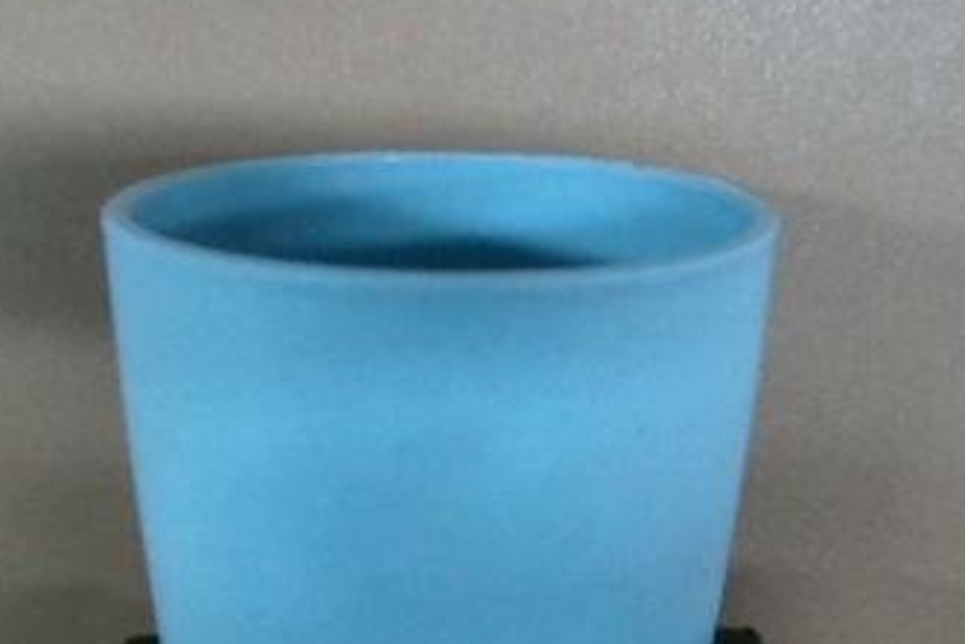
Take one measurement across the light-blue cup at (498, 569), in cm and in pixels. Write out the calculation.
True size ≈ 6.7 cm
Edge pixels: (150, 569), (724, 569)
Size in the image = 724 − 150 = 574 px
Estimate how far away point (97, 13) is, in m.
0.163
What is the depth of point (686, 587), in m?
0.130
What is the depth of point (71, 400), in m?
0.172
